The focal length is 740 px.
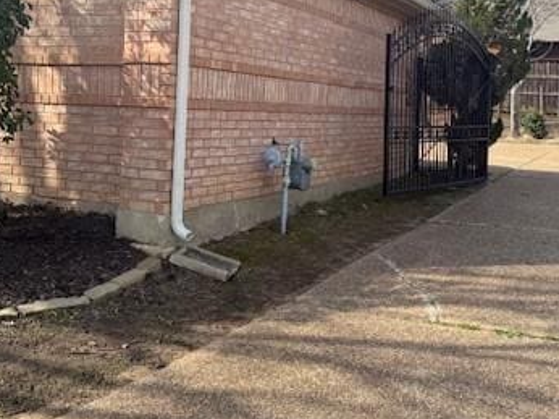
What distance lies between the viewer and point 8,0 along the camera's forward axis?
5477mm

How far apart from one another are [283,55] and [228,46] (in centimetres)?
119

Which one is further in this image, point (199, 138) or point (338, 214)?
point (338, 214)

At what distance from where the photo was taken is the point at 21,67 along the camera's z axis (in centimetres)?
666

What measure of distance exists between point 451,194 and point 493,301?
556 cm

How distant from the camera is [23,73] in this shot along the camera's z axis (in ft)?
21.9

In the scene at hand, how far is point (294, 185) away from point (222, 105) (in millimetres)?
1156

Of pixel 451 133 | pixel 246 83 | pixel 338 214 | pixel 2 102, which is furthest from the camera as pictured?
pixel 451 133

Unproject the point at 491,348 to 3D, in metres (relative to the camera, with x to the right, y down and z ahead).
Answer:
(1.27, 0.82, 4.57)

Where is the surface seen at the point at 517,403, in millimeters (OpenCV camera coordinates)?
(1179, 953, 3817)

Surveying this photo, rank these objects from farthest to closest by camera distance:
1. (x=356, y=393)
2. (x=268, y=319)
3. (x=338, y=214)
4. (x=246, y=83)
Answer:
1. (x=338, y=214)
2. (x=246, y=83)
3. (x=268, y=319)
4. (x=356, y=393)

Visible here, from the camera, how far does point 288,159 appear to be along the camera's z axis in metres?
7.21

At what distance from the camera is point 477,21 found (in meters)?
13.6

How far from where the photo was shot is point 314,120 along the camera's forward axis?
8.72 m

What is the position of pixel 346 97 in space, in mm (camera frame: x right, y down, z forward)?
(882, -1468, 9636)

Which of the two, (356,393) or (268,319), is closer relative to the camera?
(356,393)

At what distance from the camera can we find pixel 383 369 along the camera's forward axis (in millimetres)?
4165

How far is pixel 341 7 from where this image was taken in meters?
9.18

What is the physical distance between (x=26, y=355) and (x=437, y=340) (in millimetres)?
2431

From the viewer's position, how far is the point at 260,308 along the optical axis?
5209 millimetres

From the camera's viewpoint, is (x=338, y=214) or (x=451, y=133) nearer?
(x=338, y=214)

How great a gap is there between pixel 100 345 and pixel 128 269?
1236 mm

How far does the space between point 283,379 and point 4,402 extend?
1.40 m
